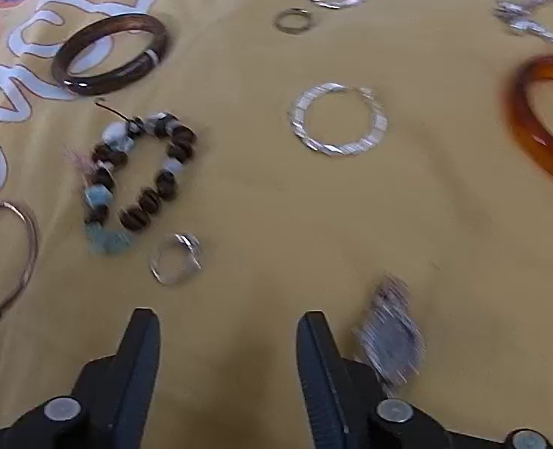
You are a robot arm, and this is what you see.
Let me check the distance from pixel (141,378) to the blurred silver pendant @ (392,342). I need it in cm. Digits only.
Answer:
8.3
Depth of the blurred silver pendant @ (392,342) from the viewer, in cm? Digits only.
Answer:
14.3
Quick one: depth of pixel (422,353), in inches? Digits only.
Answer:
5.5
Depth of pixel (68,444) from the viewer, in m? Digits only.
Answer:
0.069
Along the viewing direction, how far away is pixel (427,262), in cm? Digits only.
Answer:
15.5
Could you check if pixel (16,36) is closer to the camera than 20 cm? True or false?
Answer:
False.
